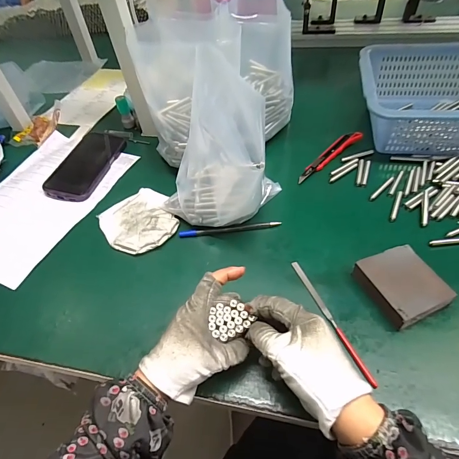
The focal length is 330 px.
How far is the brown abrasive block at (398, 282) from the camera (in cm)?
36.8
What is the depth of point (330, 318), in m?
0.365
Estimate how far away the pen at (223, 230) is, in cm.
46.1
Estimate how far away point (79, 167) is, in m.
0.574
